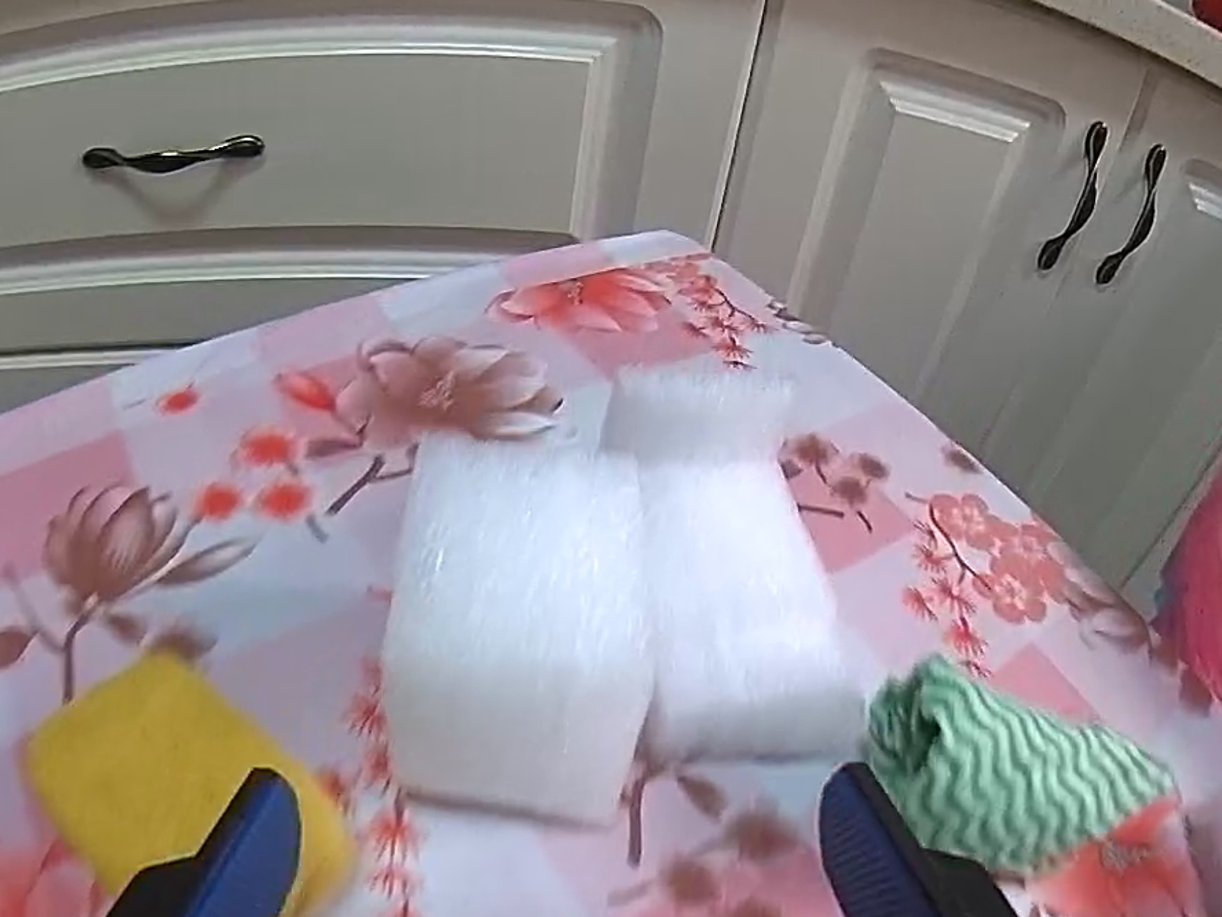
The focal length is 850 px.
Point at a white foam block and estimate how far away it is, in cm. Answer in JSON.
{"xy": [516, 636], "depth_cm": 15.8}
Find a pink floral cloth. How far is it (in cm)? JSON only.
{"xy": [13, 556], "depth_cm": 22.8}
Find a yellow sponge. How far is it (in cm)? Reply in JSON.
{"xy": [135, 767], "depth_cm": 15.8}
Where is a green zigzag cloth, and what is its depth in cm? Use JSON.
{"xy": [1006, 786], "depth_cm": 16.4}
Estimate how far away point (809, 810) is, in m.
0.202
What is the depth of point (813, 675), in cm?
19.8
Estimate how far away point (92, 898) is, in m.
0.166
